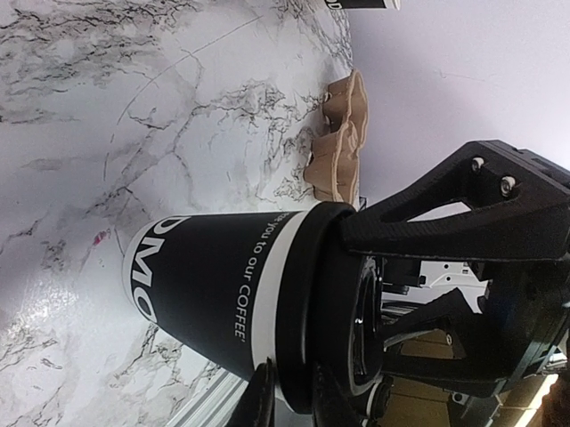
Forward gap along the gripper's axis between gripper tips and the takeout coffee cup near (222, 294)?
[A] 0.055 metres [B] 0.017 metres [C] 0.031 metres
B
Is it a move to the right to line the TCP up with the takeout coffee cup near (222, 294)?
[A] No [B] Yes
A
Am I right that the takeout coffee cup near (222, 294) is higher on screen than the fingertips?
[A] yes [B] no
A
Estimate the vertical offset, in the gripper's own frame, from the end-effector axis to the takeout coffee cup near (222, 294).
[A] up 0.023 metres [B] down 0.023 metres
A
